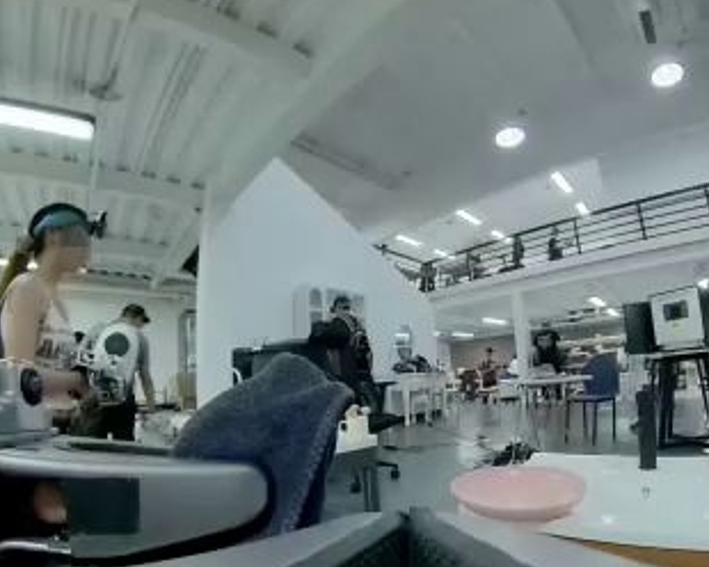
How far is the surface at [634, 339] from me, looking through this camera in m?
approximately 2.30m

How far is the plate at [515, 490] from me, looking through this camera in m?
approximately 0.57m

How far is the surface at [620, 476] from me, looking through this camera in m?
approximately 0.54m

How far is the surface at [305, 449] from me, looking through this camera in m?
approximately 0.14m

